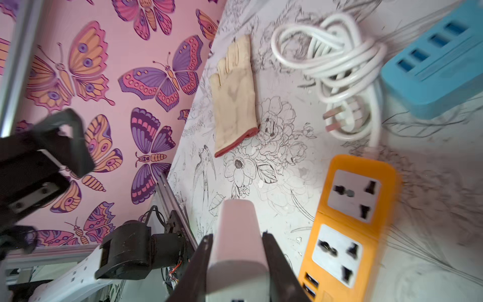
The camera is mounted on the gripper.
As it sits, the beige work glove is 2.4 centimetres tall.
